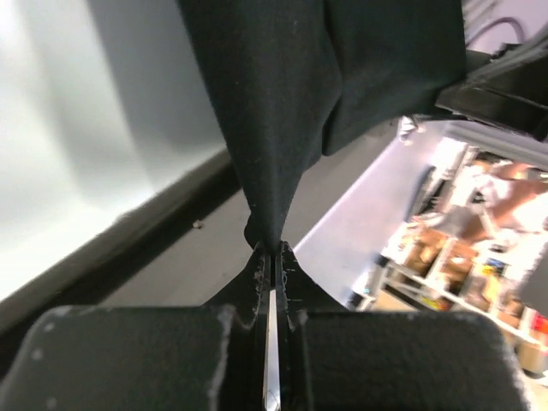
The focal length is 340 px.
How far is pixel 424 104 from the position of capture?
303mm

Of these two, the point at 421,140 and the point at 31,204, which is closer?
the point at 31,204

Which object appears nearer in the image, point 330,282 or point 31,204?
point 31,204

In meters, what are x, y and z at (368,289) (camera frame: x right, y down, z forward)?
(0.218, 0.205, 0.770)

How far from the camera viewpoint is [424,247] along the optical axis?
156.90 inches

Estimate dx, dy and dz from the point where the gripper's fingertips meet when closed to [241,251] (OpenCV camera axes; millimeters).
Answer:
(-23, 21, 109)

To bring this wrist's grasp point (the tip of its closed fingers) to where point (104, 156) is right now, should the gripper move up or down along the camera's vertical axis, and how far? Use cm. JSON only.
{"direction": "up", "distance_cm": 3.7}

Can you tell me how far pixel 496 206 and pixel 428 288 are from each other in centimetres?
273.2

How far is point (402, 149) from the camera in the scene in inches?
20.09

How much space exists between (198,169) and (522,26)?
0.706m

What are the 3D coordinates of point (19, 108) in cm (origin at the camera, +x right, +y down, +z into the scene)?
(-8.4, -3.0, 11.0)

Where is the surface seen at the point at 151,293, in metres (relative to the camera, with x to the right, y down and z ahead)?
(-0.073, 0.054, 0.197)

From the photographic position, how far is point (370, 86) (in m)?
0.250

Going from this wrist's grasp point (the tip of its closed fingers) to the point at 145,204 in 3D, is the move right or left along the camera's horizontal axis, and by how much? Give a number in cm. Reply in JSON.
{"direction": "left", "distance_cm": 6.4}

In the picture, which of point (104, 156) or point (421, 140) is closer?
point (104, 156)

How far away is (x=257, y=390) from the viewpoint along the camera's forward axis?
0.067 m

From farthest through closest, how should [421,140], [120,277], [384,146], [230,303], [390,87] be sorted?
[421,140] > [384,146] > [390,87] > [120,277] > [230,303]

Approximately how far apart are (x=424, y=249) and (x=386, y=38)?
4174mm

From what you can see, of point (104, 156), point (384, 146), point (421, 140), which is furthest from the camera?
point (421, 140)

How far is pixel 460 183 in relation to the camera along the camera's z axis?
4.436 ft

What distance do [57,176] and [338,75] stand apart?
0.576 ft

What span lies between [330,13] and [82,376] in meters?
0.221

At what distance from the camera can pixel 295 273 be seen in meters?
0.103

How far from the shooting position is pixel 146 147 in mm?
155

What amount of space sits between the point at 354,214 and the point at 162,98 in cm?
34.8

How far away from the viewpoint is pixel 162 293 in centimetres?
20.5

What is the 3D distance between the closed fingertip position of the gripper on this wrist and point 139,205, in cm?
7.0
